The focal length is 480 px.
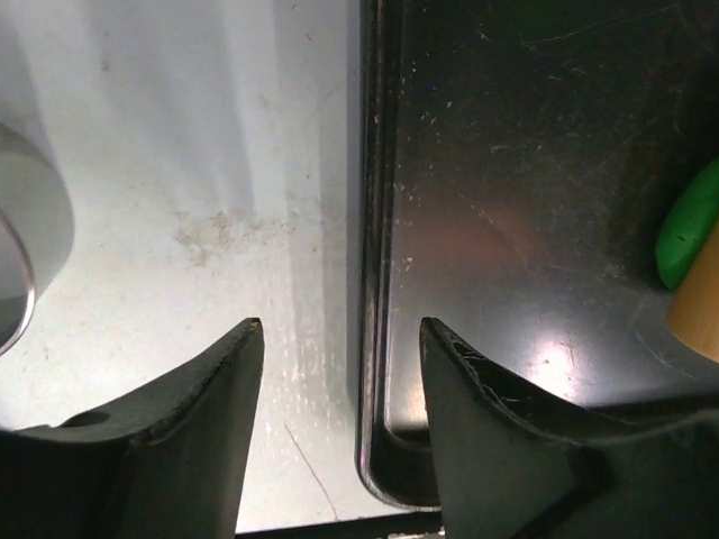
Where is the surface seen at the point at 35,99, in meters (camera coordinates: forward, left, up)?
(0.135, 0.093, 0.049)

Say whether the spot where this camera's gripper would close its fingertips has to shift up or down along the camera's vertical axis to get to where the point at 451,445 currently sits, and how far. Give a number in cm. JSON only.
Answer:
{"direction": "down", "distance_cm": 2.0}

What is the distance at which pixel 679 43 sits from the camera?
0.158 m

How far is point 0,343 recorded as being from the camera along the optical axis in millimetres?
134

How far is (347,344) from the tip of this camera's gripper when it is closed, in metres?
0.047

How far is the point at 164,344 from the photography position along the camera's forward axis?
7.12 inches

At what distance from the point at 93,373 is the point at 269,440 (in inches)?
3.09

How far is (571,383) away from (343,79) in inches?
6.81

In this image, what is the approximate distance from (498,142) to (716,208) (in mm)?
85

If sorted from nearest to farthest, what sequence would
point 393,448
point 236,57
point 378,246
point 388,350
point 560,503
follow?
point 560,503
point 236,57
point 378,246
point 388,350
point 393,448

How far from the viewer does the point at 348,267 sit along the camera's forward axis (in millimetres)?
178

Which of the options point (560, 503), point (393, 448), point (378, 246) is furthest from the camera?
point (393, 448)

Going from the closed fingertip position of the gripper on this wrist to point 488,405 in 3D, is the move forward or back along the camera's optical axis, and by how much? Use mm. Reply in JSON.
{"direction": "back", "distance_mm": 67}

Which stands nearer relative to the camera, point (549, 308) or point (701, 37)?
point (701, 37)

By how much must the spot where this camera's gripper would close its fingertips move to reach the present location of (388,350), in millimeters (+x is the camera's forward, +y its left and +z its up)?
(51, -18, -16)

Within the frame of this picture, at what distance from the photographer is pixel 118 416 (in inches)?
2.91

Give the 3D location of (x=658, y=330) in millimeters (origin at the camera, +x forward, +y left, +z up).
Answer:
(221, -136, -28)

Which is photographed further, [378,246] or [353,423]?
[353,423]

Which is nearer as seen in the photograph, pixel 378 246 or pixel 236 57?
pixel 236 57

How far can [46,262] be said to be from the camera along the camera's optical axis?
13.3 centimetres

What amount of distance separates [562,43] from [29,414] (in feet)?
0.773

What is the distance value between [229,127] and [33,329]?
0.339 ft

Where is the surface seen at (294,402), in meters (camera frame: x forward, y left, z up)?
(0.206, 0.028, -0.057)

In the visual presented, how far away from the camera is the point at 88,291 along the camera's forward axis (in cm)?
16.6

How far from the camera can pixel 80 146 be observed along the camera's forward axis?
5.62 inches

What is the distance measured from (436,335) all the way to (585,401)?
15.0cm

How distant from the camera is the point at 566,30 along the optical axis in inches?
5.91
